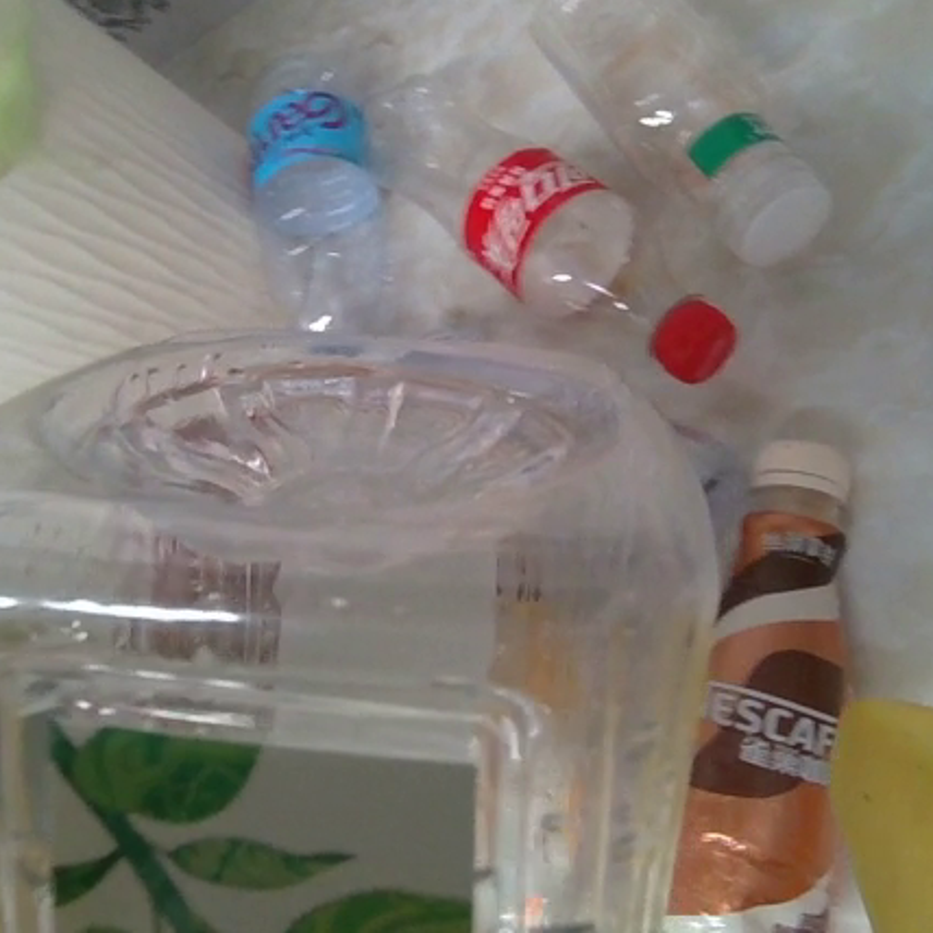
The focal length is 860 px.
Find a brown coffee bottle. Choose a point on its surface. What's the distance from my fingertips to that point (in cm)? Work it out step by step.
Where the fingertips would meet: pixel (453, 743), depth ≈ 9.3 cm
Brown coffee bottle: pixel (774, 740), depth ≈ 25.3 cm
Forward = object depth − fingertip depth = 25.3 − 9.3 = 16.0 cm
Right of the fingertips ≈ 9.7 cm
Down from the fingertips ≈ 6.0 cm
Straight-line distance = √(forward² + right² + down²) = √(16.0² + 9.7² + 6.0²) = 19.6 cm
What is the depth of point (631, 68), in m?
0.365
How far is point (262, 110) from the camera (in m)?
0.478
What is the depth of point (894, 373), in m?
0.313
